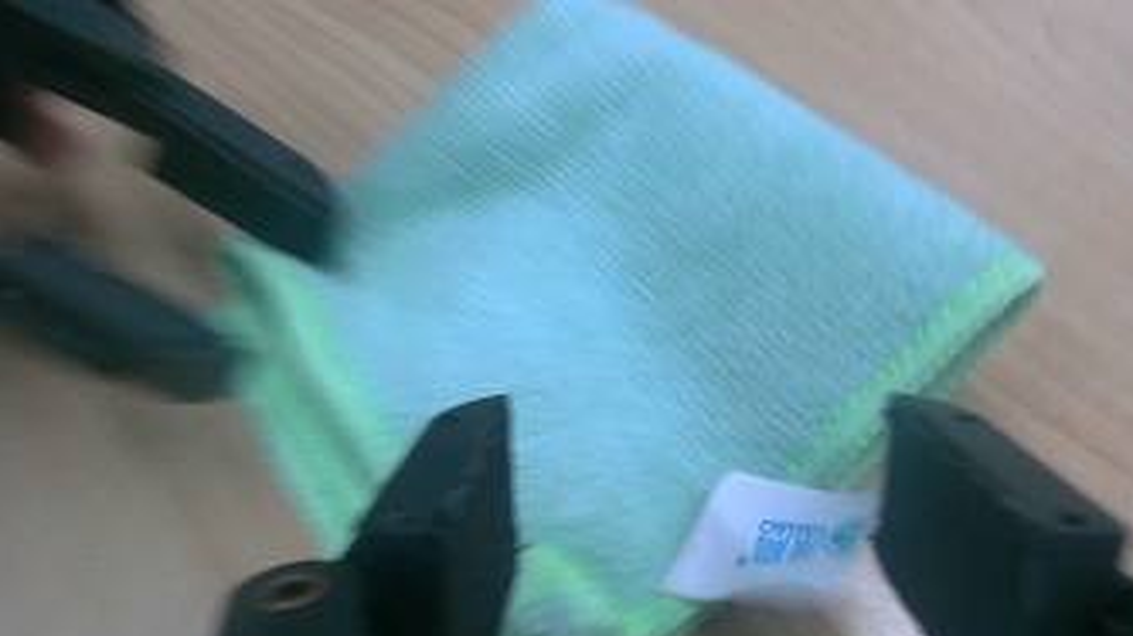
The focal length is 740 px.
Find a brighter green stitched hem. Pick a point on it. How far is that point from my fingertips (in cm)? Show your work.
Where the fingertips would meet: at (693, 450), depth: about 11.2 cm
Brighter green stitched hem: at (930, 365), depth: about 11.6 cm
Forward = object depth - fingertip depth = 11.6 - 11.2 = 0.4 cm
Right of the fingertips: about 3.8 cm
Down from the fingertips: about -1.3 cm
Distance = sqrt(forward^2 + right^2 + down^2) = sqrt(0.4^2 + 3.8^2 + (-1.3)^2) = 4.0 cm
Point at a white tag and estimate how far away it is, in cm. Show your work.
Position in the image: (777, 535)
Edge pixels: (693, 532), (854, 558)
Size in pixels = sqrt((854 - 693)^2 + (558 - 532)^2) = 163 px
Real size: about 2.6 cm
Distance from the camera = focal length * real size / size in pixels = 740 * 2.6 / 163 = 11.8 cm
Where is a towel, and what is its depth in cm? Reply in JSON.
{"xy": [644, 256], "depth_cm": 15.9}
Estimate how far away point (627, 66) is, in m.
0.166
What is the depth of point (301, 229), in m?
0.161
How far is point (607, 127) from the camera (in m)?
0.166
